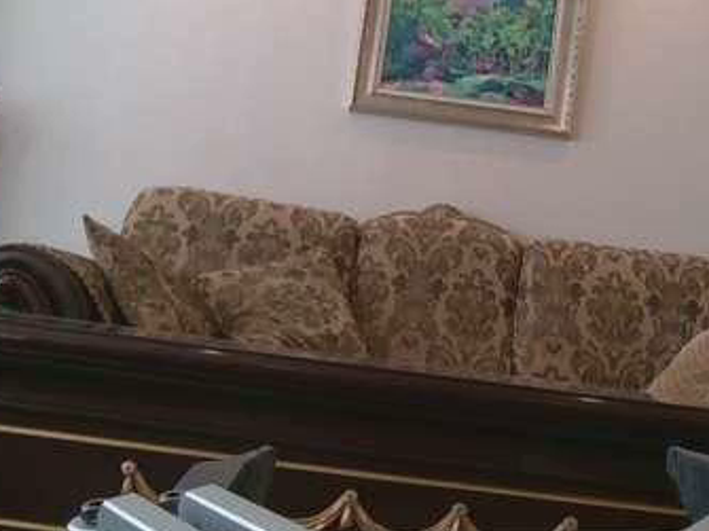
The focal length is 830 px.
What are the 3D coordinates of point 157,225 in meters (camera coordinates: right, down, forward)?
(-0.608, -0.125, 2.652)

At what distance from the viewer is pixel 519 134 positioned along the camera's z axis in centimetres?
290.5

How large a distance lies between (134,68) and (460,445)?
2.566 m

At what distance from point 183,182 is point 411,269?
36.00 inches

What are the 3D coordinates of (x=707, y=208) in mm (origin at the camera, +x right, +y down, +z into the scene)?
(1245, -202, 2818)

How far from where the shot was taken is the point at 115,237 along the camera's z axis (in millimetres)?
2219

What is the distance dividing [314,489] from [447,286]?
1792 mm

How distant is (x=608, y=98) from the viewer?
289.1cm

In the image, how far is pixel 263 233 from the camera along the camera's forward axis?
2.621 m

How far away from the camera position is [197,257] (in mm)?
2605

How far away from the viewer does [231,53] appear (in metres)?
3.016

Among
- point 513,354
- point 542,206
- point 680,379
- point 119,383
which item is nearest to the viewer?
point 119,383

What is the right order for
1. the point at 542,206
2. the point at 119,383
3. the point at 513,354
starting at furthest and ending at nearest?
the point at 542,206, the point at 513,354, the point at 119,383

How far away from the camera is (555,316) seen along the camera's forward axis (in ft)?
8.180

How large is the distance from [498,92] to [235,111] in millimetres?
933

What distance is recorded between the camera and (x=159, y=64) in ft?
9.946

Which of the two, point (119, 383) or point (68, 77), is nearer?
point (119, 383)

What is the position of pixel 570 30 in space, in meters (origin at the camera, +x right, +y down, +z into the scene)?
(0.773, -0.842, 2.913)

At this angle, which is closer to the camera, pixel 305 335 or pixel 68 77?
pixel 305 335

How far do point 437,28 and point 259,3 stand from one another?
0.646 meters

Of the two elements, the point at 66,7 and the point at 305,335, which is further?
the point at 66,7

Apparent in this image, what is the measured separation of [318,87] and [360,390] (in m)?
2.322

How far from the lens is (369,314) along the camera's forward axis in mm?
2553
